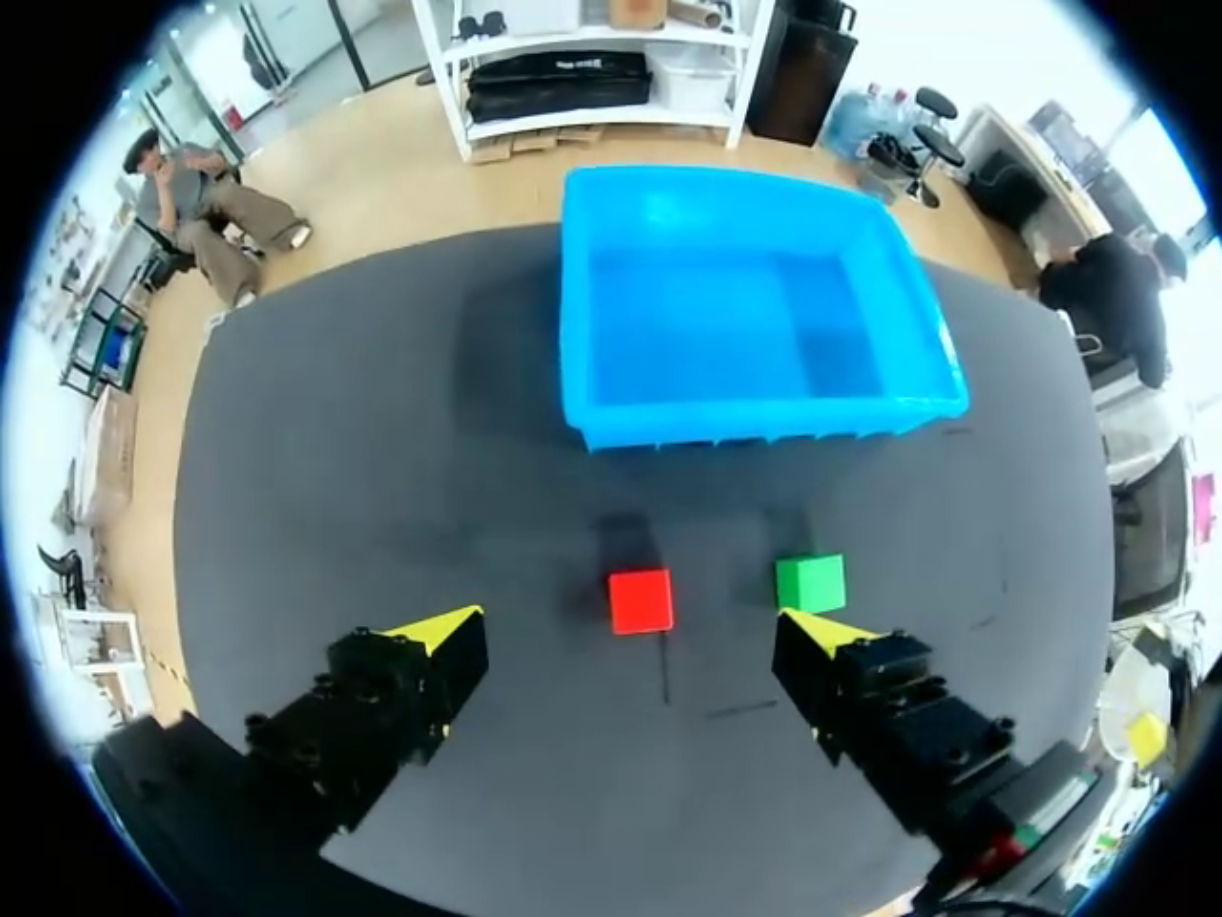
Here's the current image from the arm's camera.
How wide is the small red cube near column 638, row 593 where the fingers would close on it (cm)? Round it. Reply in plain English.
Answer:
The width across the small red cube near column 638, row 593 works out to 3 centimeters.
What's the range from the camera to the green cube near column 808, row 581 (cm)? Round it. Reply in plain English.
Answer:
The estimated depth of the green cube near column 808, row 581 from the camera is 19 centimeters.
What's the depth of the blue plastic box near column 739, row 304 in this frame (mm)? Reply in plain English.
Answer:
The blue plastic box near column 739, row 304 has a depth from the camera of 251 millimeters.
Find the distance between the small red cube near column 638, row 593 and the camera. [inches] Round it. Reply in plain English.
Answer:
The range from the camera to the small red cube near column 638, row 593 is 7 inches.
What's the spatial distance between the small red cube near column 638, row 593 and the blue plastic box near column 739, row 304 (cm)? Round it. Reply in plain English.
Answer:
The straight-line distance between the small red cube near column 638, row 593 and the blue plastic box near column 739, row 304 is 20 centimeters.
